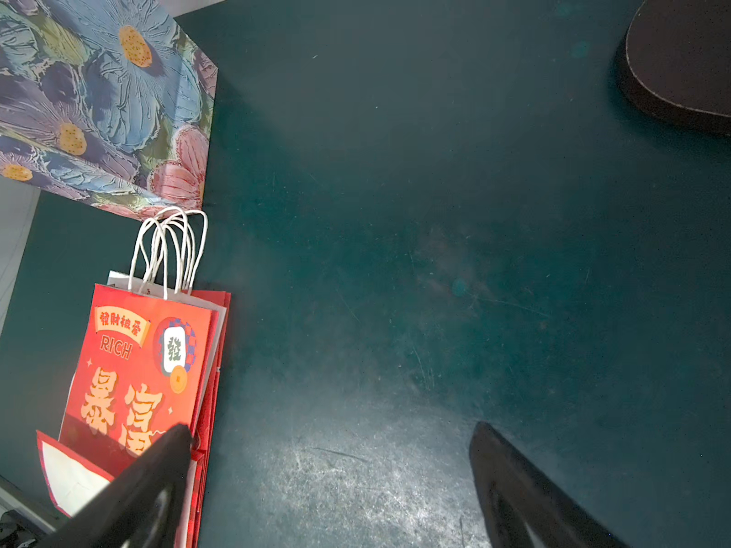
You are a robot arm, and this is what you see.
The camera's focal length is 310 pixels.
Q1. Relative to the floral bag seen at (66, 95), is the gripper positioned on the left or the right in this image?
A1. right

Q2. Along the horizontal axis, does the red paper bag seen at (143, 371) sit right of the gripper? Yes or no?
A2. no

Q3. To reach the floral bag seen at (66, 95), which vertical direction in the picture must the red paper bag seen at (143, 371) travel?
A3. up

